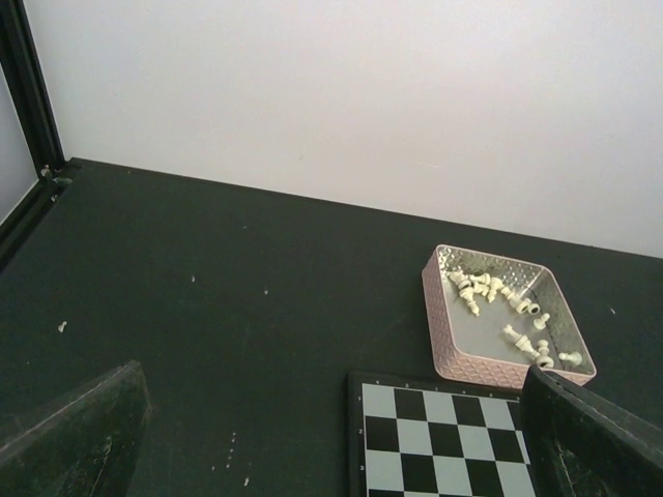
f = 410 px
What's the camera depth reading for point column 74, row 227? I'd say 48.8 centimeters.
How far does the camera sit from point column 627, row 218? Looks like 70.8 centimeters.
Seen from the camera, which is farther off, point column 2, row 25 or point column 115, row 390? Point column 2, row 25 is more distant.
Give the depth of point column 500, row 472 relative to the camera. The depth is 37.1 centimeters.
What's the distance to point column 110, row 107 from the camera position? Point column 110, row 107 sits about 54.8 centimeters away.
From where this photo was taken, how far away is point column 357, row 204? Looks like 67.1 centimeters.
